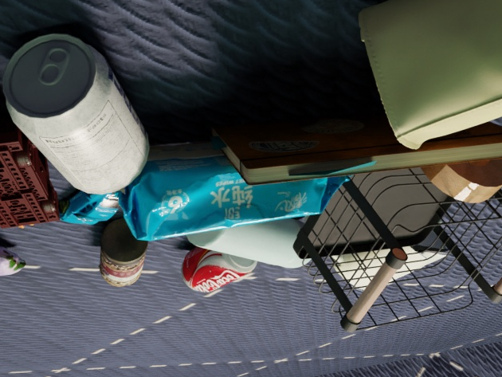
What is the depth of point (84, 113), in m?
0.518
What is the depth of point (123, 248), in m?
0.874
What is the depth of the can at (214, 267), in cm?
98.3
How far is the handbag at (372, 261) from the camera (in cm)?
106.0
